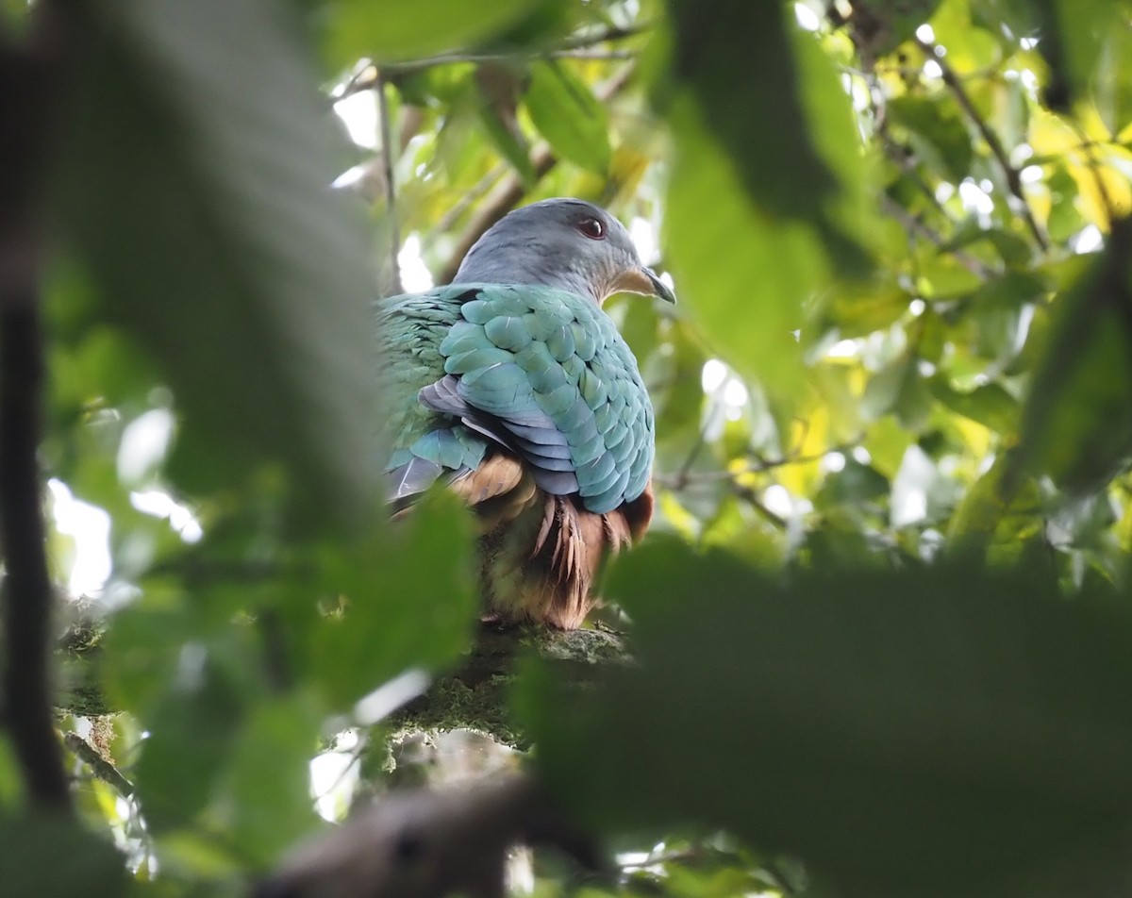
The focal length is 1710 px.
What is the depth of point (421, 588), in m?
0.429
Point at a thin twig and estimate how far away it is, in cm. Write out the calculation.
Location: (389, 184)
Edges: (381, 77), (397, 292)
Apparent size = sqrt((397 - 381)^2 + (292 - 77)^2) = 216 px
True size: about 10.7 cm
Distance from the camera = focal length * true size / apparent size = 1710 * 10.7 / 216 = 84.7 cm
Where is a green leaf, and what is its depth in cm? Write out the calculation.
Location: (737, 260)
Edges: (674, 107), (793, 394)
Apparent size = sqrt((793 - 674)^2 + (394 - 107)^2) = 311 px
True size: about 7.6 cm
Distance from the camera = focal length * true size / apparent size = 1710 * 7.6 / 311 = 41.8 cm
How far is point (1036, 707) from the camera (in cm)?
37.5
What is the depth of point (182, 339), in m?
0.365
